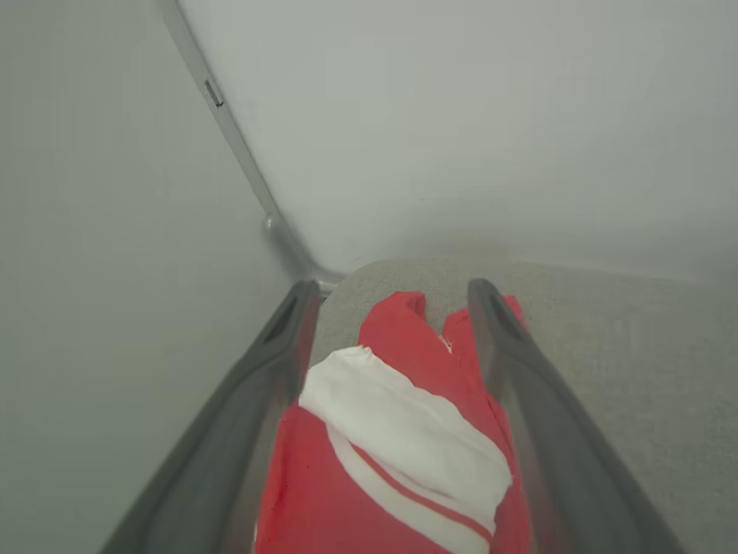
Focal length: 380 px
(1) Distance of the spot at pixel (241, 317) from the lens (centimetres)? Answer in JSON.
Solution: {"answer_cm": 65.7}
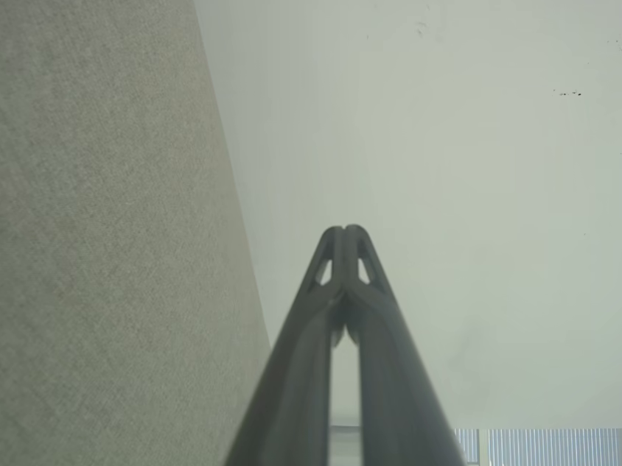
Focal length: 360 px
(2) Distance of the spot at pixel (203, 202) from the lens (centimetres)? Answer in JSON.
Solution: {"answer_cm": 32.3}
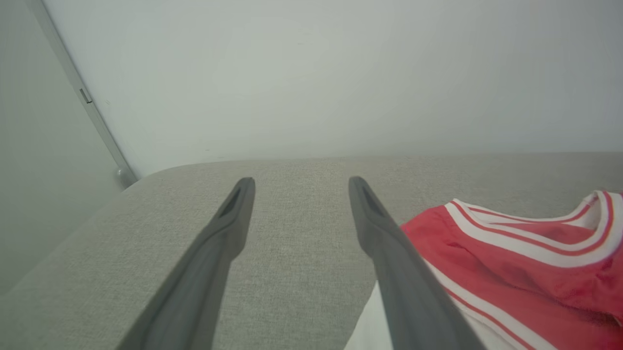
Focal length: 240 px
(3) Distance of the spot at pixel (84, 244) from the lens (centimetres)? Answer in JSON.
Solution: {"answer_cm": 27.4}
